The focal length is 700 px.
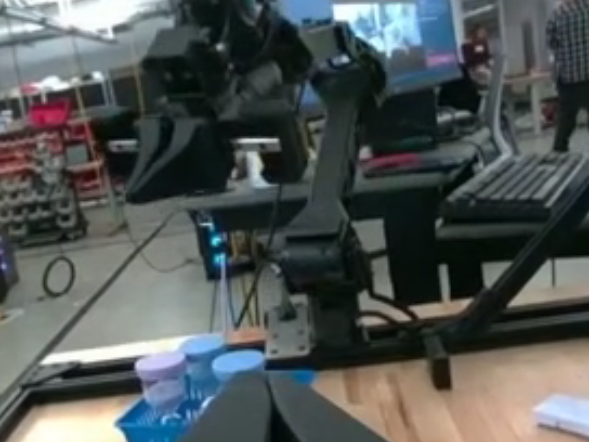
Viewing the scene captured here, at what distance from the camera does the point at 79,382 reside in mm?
718

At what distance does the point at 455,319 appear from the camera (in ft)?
2.365

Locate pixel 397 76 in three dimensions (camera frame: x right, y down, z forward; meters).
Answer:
(0.158, -0.228, 1.176)

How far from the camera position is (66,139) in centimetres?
410.3

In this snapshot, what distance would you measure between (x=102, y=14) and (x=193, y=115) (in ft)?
12.857

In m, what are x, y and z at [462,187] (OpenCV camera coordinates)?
(0.233, -0.045, 1.048)

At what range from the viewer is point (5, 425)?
64.7 centimetres

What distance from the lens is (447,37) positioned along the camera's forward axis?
1356mm

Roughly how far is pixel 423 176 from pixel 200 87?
0.503 meters

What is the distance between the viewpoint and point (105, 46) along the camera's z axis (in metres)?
4.257

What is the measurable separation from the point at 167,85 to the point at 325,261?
0.881 ft

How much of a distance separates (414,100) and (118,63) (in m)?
3.397

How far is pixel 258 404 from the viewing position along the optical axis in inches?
3.54

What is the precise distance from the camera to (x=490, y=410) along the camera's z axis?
0.592 meters

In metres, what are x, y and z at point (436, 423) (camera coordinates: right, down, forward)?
(0.114, 0.167, 0.582)

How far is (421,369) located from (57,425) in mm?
361

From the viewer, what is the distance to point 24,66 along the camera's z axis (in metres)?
4.169
